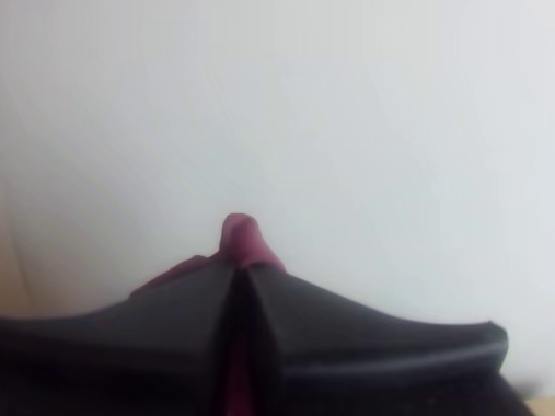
[request] Estimate the distance between the camera and the spot at pixel (438, 178). In metres, please.
[reply] 0.551m
[request] What distance separates the spot at pixel (133, 39) from the camera in metres?
[reply] 0.646m
[request] How far back from the lens is the spot at pixel (390, 249) in metres?
[reply] 0.610m
[request] If I'm looking through this camera, how far away is the spot at pixel (540, 275) in metres?
[reply] 0.532m
[request] How far off is the spot at pixel (438, 178) from the spot at pixel (390, 249) in metres?
[reply] 0.141m
[request] Which is closest to the camera between the spot at pixel (1, 68) and the spot at pixel (538, 57)?
[reply] The spot at pixel (538, 57)
[request] How far does the spot at pixel (286, 290) lie from the point of view of this shot in metres?
[reply] 0.070m
